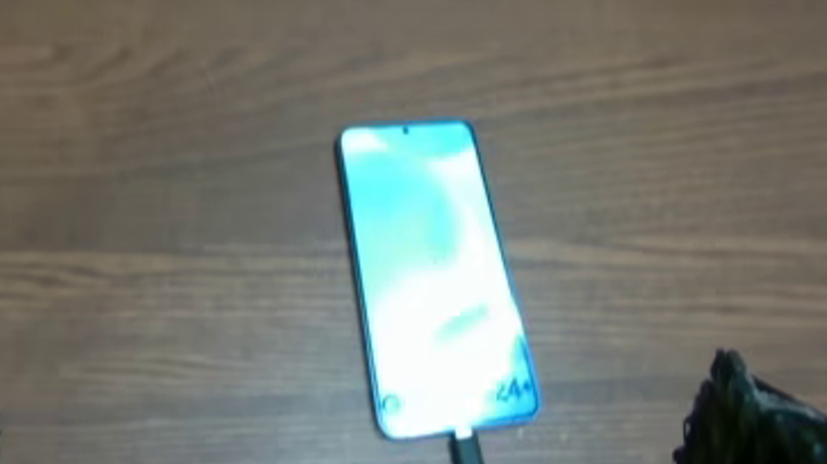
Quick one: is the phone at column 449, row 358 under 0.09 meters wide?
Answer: yep
